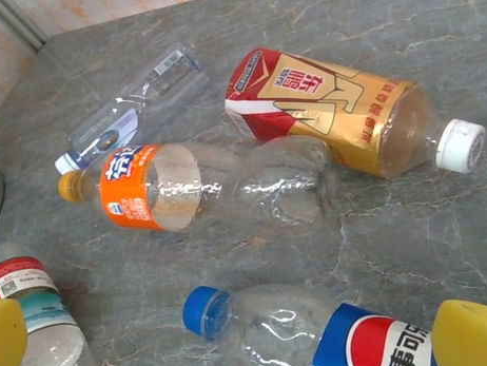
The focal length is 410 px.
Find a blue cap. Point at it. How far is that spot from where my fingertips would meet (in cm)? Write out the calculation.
Where the fingertips would meet: at (229, 319), depth ≈ 9.3 cm
Blue cap: at (203, 314), depth ≈ 24.7 cm
Forward = object depth − fingertip depth = 24.7 − 9.3 = 15.4 cm
Right of the fingertips ≈ -1.5 cm
Down from the fingertips ≈ 5.5 cm
Total distance = √(forward² + right² + down²) = √(15.4² + (-1.5)² + 5.5²) = 16.4 cm
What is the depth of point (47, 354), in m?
0.278
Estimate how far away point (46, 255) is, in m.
0.411
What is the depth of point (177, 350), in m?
0.289
